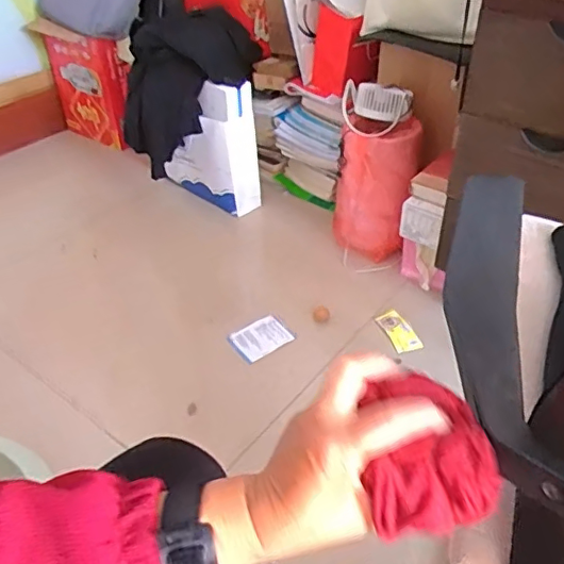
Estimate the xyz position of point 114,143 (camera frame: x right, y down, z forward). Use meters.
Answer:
(-0.466, -0.389, 1.653)

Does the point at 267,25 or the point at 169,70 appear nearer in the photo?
the point at 169,70

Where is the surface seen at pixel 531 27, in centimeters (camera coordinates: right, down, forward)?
(35.8, -36.6, 80.4)

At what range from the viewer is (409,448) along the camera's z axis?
366 mm

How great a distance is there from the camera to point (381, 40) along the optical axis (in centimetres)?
125.0

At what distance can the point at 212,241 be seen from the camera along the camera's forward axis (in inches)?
57.77

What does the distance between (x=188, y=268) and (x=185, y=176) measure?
23.5 centimetres

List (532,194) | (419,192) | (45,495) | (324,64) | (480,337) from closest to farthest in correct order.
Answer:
1. (45,495)
2. (480,337)
3. (532,194)
4. (419,192)
5. (324,64)

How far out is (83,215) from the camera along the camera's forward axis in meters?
1.462

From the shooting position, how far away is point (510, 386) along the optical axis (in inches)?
15.26

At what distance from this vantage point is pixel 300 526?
376 millimetres

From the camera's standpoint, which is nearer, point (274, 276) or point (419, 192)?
point (419, 192)

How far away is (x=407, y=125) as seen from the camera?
1218mm

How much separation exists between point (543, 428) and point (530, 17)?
26.24 inches

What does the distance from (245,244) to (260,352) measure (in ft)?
1.205

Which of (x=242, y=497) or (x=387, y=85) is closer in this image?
(x=242, y=497)

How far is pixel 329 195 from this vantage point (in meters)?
1.526

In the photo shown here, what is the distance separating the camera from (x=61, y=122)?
161.0cm

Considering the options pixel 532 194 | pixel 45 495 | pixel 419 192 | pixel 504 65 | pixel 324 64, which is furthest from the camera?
pixel 324 64

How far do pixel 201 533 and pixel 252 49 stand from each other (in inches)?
49.10

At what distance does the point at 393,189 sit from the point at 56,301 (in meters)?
0.787

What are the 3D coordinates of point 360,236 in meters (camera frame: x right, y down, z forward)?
(0.180, -0.105, 1.341)

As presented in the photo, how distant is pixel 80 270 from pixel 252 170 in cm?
46.3
